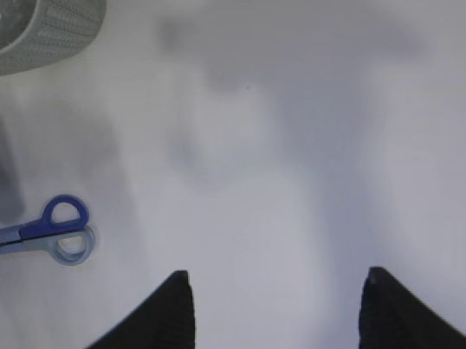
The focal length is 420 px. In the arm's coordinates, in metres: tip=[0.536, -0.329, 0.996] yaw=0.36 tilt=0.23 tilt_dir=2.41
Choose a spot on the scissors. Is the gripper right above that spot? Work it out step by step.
Scissors: pixel (43, 234)
Where the gripper would land: (297, 167)
Gap right in the picture ≈ -0.191 m
Gap up in the picture ≈ -0.052 m
Picture right, in the arm's axes = (cos(yaw), sin(yaw)) = (cos(0.36), sin(0.36)) = (0.936, 0.352)
Picture up, in the arm's axes = (-sin(yaw), cos(yaw)) = (-0.352, 0.936)
Move = gap right × picture right + gap up × picture up = -0.191 × (0.936, 0.352) + (-0.052) × (-0.352, 0.936) = (-0.160, -0.116) m
Goal = tip + move = (0.536, -0.329) + (-0.160, -0.116) = (0.376, -0.445) m
Distance to move = √((-0.160)² + (-0.116)²) = 0.198 m
Lined up (within 0.02 m)? 0.198 ≥ 0.02, so no
